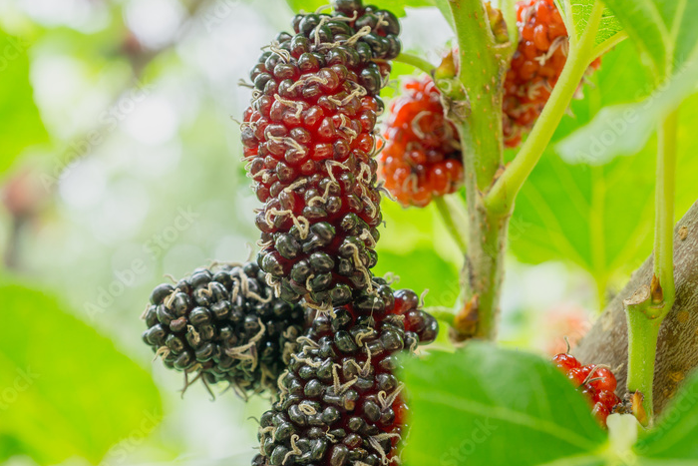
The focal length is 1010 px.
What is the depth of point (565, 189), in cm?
15.1
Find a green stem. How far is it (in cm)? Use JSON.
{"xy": [661, 279], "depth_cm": 9.5}
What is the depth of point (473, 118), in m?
0.114
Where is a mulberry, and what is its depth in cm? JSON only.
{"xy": [320, 149], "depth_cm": 10.2}
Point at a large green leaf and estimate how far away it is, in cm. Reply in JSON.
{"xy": [21, 367], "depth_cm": 18.5}
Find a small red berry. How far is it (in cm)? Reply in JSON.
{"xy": [420, 147], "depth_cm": 13.0}
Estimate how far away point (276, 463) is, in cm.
10.0
